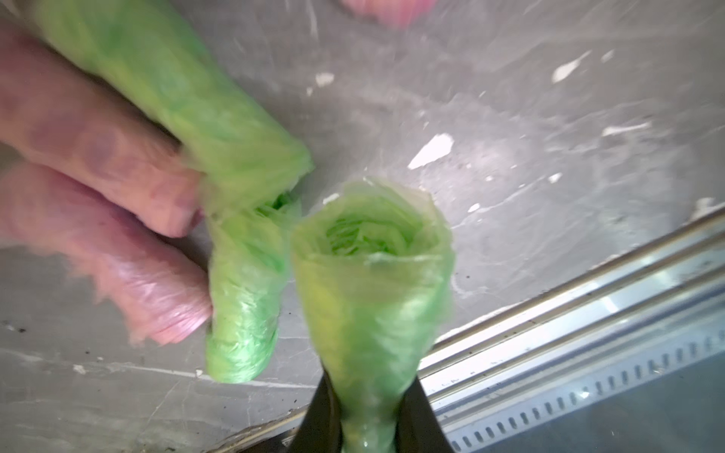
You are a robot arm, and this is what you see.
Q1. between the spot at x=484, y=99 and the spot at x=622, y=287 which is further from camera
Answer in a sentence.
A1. The spot at x=622, y=287 is the more distant one.

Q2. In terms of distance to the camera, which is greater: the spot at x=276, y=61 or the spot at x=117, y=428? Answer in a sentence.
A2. The spot at x=117, y=428 lies farther out.

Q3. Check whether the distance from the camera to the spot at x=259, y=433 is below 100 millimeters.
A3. no

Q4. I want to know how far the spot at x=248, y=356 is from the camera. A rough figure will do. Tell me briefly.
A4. About 142 millimeters from the camera.

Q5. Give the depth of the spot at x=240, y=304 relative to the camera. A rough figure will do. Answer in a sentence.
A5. I'd say 128 millimeters.

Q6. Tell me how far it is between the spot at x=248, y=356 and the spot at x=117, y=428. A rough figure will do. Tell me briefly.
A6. Just about 177 millimeters.

